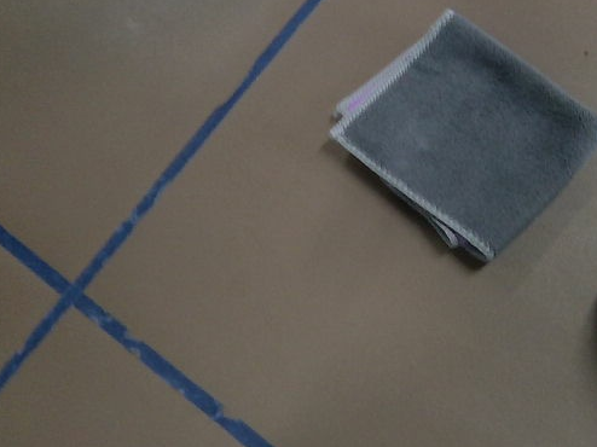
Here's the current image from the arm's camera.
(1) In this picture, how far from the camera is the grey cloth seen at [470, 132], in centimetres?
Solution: 33.7cm
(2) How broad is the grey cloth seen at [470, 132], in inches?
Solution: 5.1in
